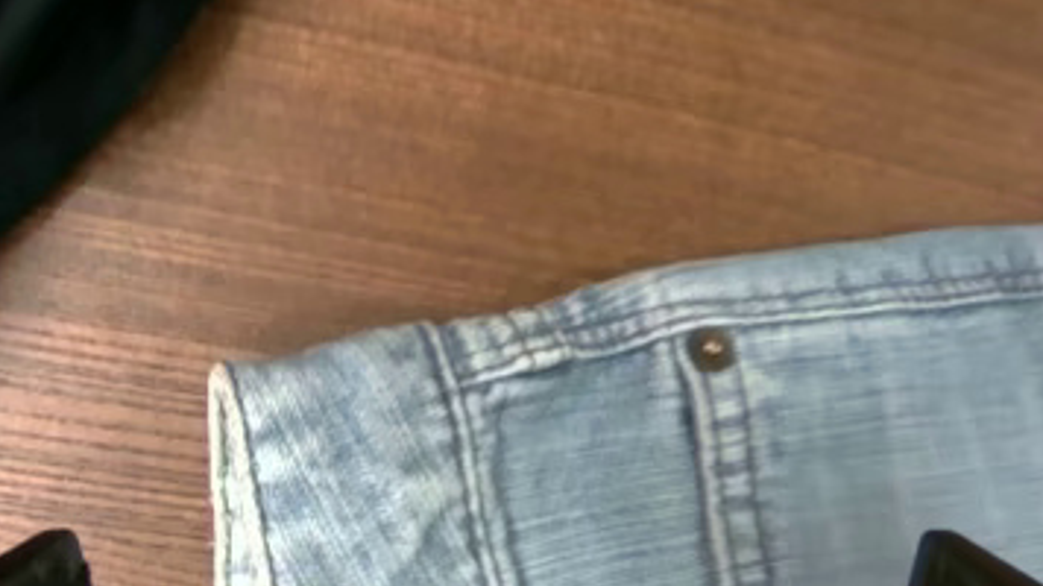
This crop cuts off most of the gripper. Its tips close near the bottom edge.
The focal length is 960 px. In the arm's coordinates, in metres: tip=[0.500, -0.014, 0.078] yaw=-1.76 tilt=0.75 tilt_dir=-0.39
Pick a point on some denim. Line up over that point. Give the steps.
Denim: pixel (569, 531)
Spot straight below the gripper: (415, 551)
Error right in the image ≈ 0.030 m
Error up in the image ≈ 0.004 m
Image right, in the arm's axes = (cos(yaw), sin(yaw)) = (cos(-1.76), sin(-1.76)) = (-0.188, -0.982)
Image up, in the arm's axes = (-sin(yaw), cos(yaw)) = (0.982, -0.188)
Move = error right × image right + error up × image up = 0.030 × (-0.188, -0.982) + 0.004 × (0.982, -0.188) = (-0.002, -0.030) m
Target = tip + move = (0.500, -0.014) + (-0.002, -0.030) = (0.498, -0.044) m
Distance to move = √((-0.002)² + (-0.030)²) = 0.030 m
Already lined up (within 0.02 m)? 0.030 ≥ 0.02, so no
